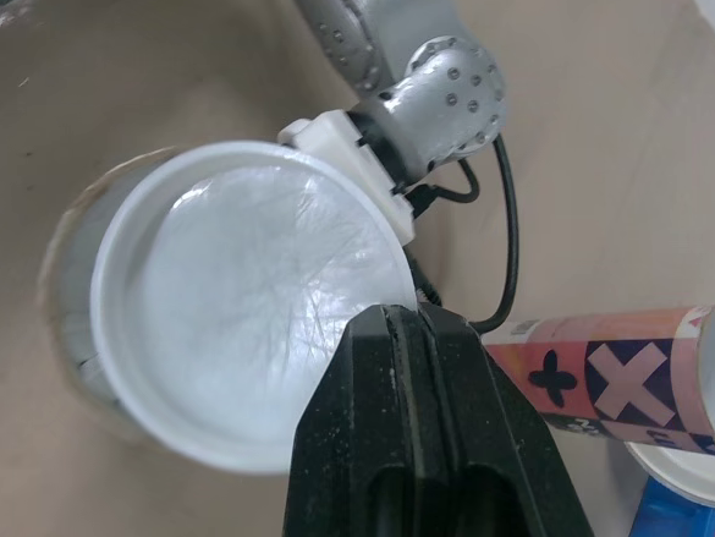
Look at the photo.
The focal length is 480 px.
Order the point at [476, 53] and the point at [422, 345] by distance to the camera: which is closest? Answer in a sentence.
Answer: The point at [422, 345] sits closer.
Okay, how far behind the point at [226, 279] does the point at [616, 420] sit? [centimeters] Answer in a sentence.
Answer: Depth difference is 12.4 centimetres.
How far does the point at [3, 88] lie from the point of view of this shot? [centimeters] Tell me briefly.
Answer: About 22.1 centimetres from the camera.
I need to know: is the point at [421, 93] over 9 centimetres from the camera? (Y/N)
Answer: Y.
Looking at this photo, what's the depth of the point at [207, 321]? [centimeters] Tell me briefly.
Answer: Roughly 10.2 centimetres.
